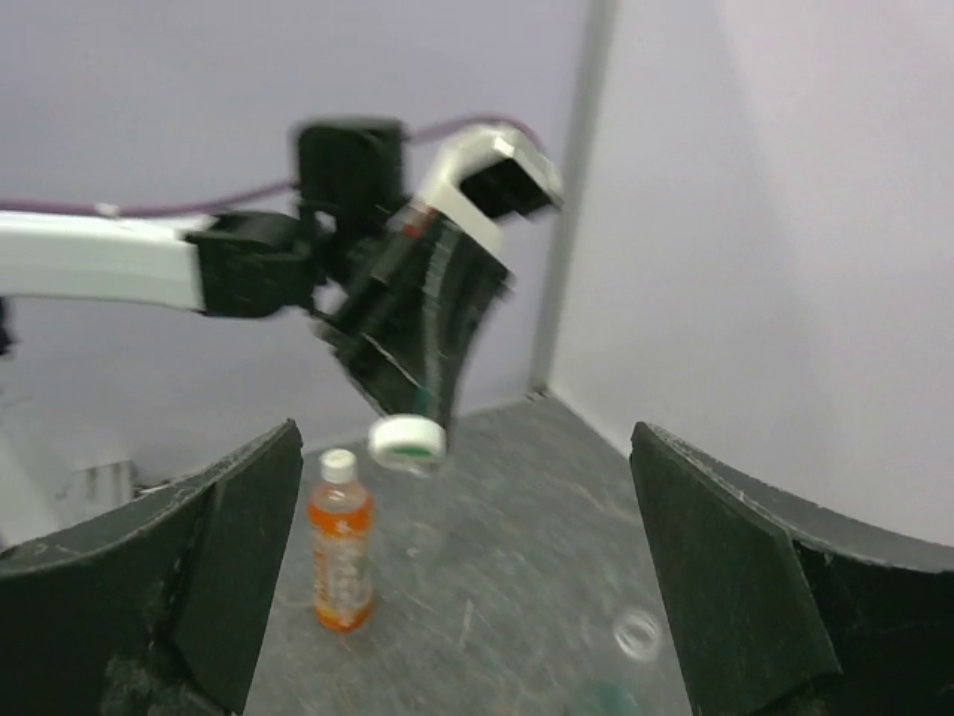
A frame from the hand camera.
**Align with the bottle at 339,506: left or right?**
left

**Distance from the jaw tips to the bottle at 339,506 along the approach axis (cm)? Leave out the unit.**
17.4

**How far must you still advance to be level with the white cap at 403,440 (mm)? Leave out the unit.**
55

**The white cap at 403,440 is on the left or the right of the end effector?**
left

